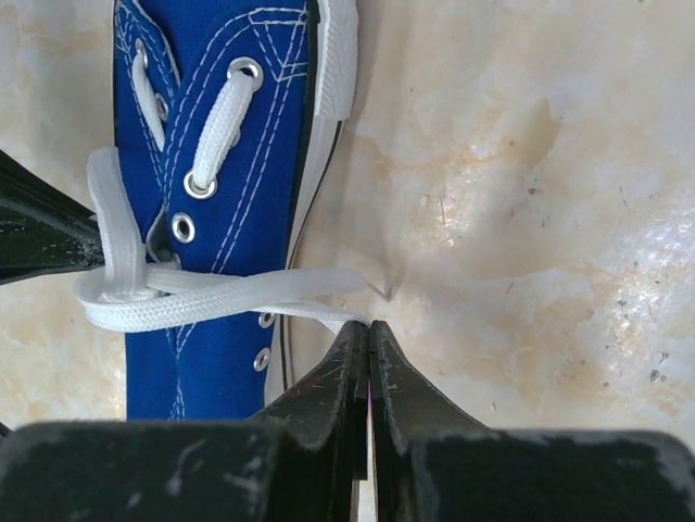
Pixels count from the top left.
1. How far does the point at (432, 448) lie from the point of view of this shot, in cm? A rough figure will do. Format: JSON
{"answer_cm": 3}
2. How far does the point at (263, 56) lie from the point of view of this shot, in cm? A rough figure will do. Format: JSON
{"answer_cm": 14}
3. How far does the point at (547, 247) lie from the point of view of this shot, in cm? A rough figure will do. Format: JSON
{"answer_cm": 15}
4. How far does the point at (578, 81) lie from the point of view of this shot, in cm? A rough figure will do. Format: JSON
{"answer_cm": 14}
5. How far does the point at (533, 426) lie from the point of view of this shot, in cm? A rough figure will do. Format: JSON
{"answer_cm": 17}
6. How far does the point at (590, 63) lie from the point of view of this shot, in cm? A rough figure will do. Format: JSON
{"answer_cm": 14}
